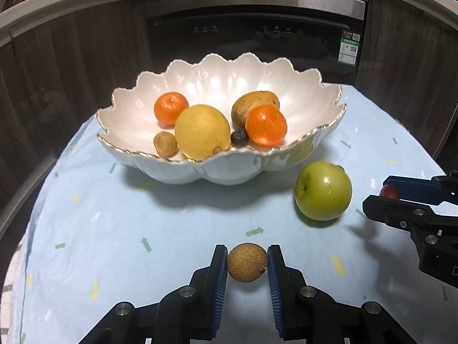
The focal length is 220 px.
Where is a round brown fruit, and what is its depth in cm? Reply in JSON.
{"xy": [246, 261], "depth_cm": 10.7}
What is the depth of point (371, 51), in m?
0.351
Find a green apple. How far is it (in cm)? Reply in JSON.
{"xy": [322, 188], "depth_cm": 15.0}
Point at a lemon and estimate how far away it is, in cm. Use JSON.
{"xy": [201, 129], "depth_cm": 18.0}
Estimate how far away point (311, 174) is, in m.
0.160
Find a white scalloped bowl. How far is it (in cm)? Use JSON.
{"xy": [312, 110], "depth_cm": 24.8}
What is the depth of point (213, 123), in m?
0.183
